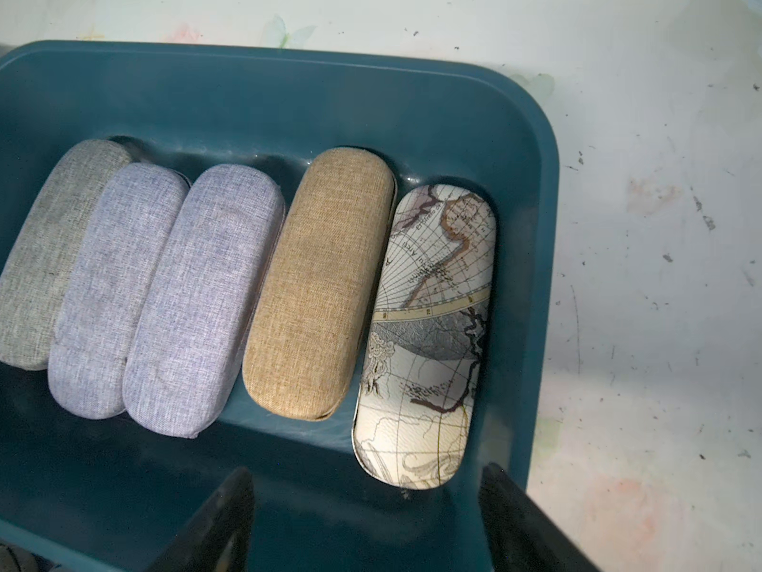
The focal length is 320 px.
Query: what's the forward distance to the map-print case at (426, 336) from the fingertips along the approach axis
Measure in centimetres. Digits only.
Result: 8.1
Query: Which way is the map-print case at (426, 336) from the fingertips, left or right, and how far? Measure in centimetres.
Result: 3.7 right
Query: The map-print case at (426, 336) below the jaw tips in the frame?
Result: no
